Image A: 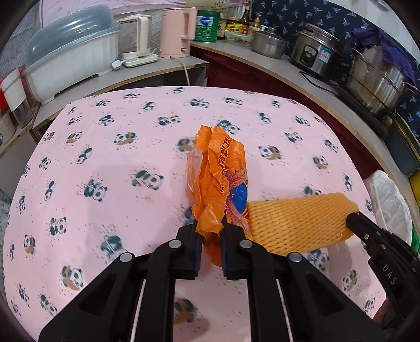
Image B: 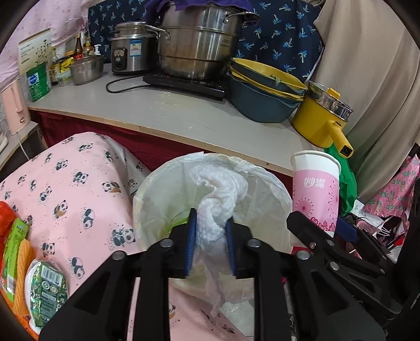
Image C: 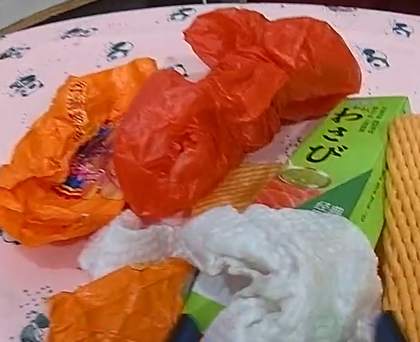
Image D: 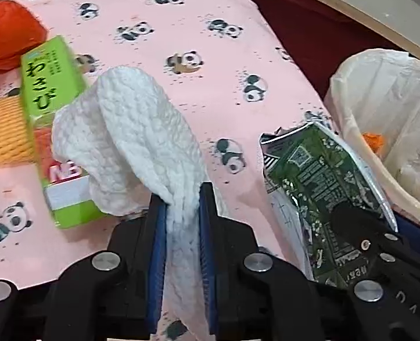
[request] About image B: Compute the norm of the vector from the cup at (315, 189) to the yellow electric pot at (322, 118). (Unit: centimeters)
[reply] Roughly 35.8 centimetres in a straight line.
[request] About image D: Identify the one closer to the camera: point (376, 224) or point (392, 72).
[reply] That's point (376, 224).
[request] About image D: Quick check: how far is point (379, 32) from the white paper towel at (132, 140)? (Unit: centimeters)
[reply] It's about 42.0 centimetres.
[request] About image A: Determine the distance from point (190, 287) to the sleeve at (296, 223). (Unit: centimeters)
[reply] About 11.7 centimetres apart.
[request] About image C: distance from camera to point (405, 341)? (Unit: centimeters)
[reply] I'd say 8.7 centimetres.
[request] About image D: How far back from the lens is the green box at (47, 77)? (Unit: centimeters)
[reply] That's 24.6 centimetres.
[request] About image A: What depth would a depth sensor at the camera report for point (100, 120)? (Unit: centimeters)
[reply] Looks like 23.9 centimetres.
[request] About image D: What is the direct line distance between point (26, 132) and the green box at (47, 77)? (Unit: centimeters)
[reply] It's about 4.7 centimetres.
